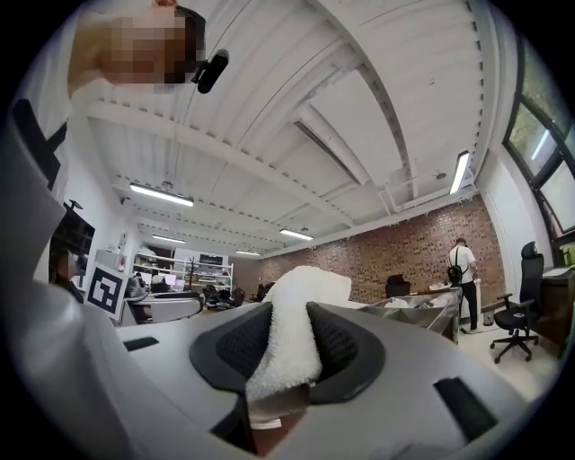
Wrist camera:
Pixel 402,226 sits 2.77 m from the camera.
In camera coordinates, pixel 239,239 has a depth of 4.59 m.
The photo places pixel 207,184 at a depth of 2.16 m.
The estimated depth of pixel 249,251 from the camera is 5.47 m.
